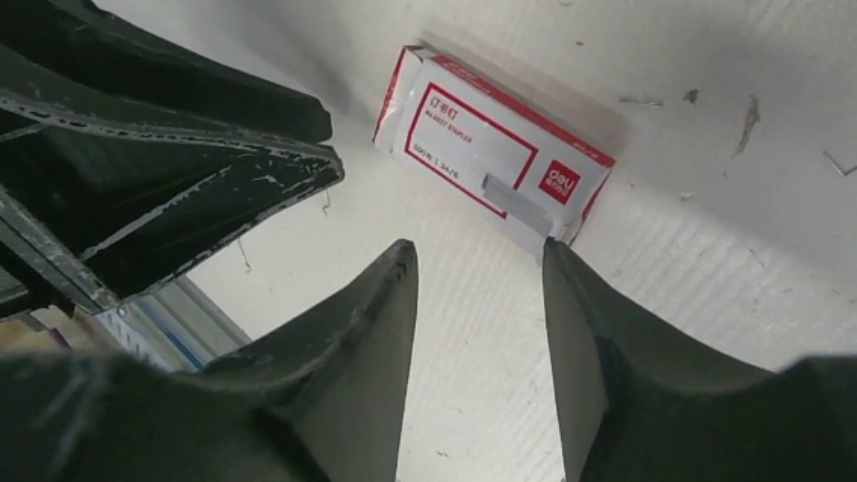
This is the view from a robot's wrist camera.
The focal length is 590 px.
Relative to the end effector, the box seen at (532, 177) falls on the right.
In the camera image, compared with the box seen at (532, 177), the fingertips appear lower.
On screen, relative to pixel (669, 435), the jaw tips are higher.
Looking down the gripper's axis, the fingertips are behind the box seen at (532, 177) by 3.3 cm.
